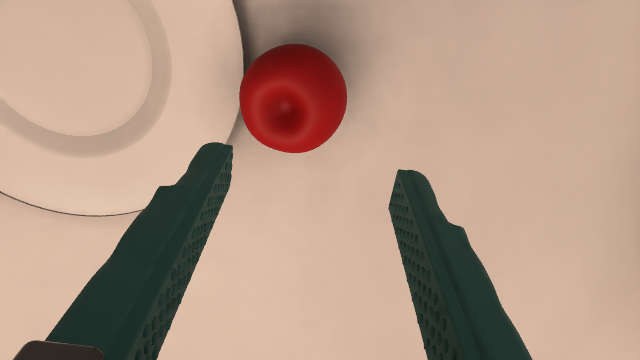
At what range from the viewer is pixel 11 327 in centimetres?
37.4

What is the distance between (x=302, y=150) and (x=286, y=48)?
0.054 metres

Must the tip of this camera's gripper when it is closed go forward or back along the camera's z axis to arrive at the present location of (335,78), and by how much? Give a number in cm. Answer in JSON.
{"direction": "forward", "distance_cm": 6.7}

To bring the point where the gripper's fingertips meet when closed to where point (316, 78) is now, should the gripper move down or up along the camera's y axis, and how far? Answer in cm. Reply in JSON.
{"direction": "up", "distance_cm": 5.0}

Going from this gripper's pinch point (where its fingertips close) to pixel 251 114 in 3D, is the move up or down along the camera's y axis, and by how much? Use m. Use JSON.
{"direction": "up", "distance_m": 0.033}

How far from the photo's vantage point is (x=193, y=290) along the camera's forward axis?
357 millimetres

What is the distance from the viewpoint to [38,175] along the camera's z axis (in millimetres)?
300

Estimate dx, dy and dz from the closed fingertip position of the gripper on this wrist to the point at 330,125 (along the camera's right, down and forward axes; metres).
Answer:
(0.008, -0.028, 0.068)

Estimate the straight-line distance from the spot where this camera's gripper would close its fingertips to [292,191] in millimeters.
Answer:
152

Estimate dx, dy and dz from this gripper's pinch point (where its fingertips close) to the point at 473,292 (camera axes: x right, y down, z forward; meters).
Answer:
(0.038, 0.027, -0.064)

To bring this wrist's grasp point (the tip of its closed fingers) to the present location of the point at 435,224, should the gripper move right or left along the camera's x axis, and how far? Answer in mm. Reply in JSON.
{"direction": "right", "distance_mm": 36}

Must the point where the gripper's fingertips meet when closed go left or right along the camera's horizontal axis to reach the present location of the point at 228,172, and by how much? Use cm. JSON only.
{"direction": "left", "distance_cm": 3.0}

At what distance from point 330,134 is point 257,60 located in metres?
0.055

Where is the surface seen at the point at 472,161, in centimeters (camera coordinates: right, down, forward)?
(10.4, -1.3, 30.8)

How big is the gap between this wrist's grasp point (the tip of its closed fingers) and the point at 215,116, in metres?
0.136

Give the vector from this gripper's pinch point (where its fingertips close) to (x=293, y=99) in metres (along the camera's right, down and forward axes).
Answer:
(-0.011, -0.040, 0.063)

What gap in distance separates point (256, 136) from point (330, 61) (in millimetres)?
56

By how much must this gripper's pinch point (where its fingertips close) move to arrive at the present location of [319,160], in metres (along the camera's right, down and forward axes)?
(0.002, -0.012, 0.140)

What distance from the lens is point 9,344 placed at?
15.04 inches

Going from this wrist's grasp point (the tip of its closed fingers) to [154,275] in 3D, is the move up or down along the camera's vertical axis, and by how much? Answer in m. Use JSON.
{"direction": "down", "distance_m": 0.021}
